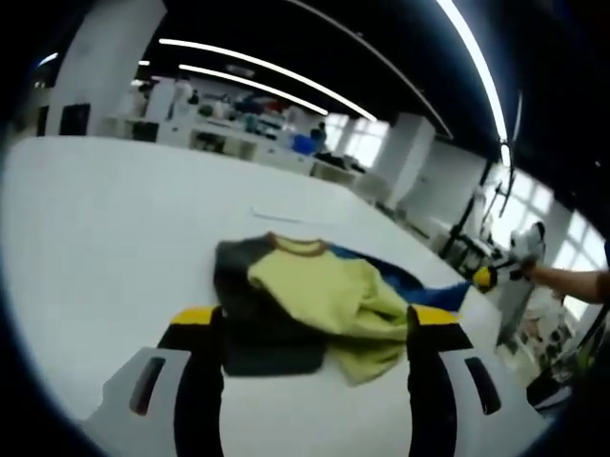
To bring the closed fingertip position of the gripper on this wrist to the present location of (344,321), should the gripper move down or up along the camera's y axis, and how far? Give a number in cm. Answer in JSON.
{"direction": "down", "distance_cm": 5.4}

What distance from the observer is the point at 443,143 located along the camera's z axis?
3963 millimetres

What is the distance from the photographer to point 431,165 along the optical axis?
4.182m

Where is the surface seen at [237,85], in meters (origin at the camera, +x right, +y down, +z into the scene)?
(-2.247, -4.133, 4.721)

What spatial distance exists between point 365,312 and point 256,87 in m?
6.553

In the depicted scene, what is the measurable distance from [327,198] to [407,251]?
1.328ft

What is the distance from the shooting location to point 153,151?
585 mm

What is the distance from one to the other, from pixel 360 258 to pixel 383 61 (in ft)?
10.563

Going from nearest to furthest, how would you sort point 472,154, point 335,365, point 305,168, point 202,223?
point 335,365 → point 202,223 → point 305,168 → point 472,154

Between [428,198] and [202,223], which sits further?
[428,198]

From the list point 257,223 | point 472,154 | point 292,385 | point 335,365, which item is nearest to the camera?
point 292,385

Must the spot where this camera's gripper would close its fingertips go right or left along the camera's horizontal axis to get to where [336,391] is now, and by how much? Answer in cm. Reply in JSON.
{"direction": "right", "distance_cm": 2.8}

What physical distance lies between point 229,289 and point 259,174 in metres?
0.663

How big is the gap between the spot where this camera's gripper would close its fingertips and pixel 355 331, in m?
0.102

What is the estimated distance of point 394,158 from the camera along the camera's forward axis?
13.359 feet

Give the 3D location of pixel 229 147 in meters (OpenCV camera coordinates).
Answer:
(-1.909, -1.741, 4.115)

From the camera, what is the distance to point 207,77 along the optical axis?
4.235 meters

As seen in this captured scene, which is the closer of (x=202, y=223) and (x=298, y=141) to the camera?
(x=202, y=223)

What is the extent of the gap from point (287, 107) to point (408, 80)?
161.96 inches

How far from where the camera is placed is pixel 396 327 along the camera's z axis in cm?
20.2

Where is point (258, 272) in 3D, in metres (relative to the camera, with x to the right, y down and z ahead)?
(-0.079, 0.072, 0.284)

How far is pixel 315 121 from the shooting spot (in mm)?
6003

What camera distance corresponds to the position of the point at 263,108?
5334 mm

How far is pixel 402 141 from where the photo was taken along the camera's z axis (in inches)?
154.25

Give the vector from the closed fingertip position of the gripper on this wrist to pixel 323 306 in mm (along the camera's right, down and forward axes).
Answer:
(16, 54, 116)

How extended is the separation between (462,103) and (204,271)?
4134mm
